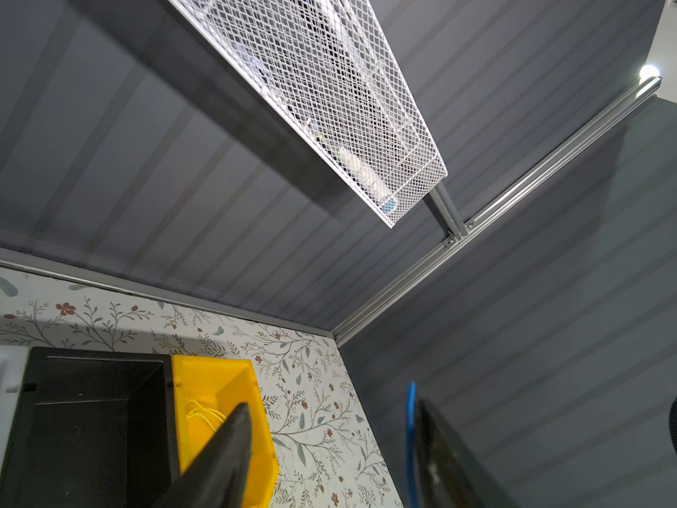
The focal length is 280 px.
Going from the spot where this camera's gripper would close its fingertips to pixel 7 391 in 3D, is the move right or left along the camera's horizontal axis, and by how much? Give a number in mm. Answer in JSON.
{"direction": "left", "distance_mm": 252}

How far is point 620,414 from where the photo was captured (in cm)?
51.9

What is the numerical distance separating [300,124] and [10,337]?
1.200ft

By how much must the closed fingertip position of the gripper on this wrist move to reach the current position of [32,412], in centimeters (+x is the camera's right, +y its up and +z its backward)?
(-23.4, -6.4, -12.1)

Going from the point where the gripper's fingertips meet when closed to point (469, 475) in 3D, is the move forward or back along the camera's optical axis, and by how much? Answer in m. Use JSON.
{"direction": "back", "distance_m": 0.029}

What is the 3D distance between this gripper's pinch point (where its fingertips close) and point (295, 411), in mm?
504

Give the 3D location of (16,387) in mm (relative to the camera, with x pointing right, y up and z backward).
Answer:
(-253, -98, -218)

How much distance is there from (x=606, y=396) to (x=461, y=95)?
0.574m

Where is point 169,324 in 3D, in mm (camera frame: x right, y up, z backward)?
(-268, -104, -445)

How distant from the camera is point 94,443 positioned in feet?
0.945

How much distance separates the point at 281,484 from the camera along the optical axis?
1.391 feet

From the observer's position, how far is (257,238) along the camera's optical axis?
0.513 m

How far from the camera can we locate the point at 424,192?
409 millimetres

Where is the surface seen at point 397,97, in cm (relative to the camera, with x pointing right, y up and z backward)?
(6.4, 16.0, -31.4)

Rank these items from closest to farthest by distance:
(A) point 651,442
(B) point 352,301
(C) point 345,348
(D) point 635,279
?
(A) point 651,442, (D) point 635,279, (B) point 352,301, (C) point 345,348

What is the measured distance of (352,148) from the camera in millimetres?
378

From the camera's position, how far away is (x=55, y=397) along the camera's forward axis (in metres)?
0.278

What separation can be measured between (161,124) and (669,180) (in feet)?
2.970

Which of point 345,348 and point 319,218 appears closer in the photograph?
point 319,218

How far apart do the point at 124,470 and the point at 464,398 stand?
2.107 ft

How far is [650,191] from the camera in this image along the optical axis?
59.2 cm

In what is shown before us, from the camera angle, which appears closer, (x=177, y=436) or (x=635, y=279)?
(x=177, y=436)

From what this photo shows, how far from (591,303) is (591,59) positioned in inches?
17.22

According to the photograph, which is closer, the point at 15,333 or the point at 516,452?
the point at 15,333

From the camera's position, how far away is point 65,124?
0.982 feet

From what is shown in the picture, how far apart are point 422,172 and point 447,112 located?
0.187m

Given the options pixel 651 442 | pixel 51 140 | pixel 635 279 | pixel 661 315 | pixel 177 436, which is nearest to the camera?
pixel 177 436
